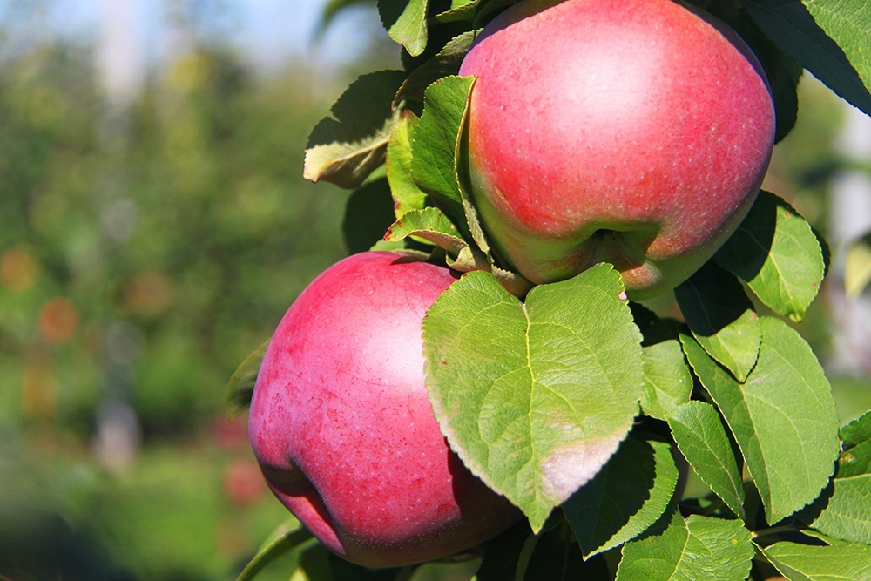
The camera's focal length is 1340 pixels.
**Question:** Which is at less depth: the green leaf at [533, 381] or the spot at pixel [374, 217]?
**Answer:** the green leaf at [533, 381]

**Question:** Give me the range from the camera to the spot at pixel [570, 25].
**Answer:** 32.6 cm

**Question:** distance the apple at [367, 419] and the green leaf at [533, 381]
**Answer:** 5.2 cm

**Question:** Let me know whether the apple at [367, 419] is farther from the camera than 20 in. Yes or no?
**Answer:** no

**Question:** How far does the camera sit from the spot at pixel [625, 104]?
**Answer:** 31.7 cm

